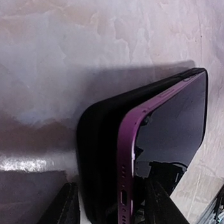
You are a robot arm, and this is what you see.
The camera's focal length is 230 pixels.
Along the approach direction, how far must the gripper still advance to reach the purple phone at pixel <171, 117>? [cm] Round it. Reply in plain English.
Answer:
Approx. 3 centimetres.
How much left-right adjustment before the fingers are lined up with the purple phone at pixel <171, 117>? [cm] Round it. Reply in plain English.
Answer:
Roughly 3 centimetres right for the purple phone at pixel <171, 117>.
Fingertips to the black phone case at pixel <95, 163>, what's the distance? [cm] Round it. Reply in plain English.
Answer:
I estimate 2 centimetres.
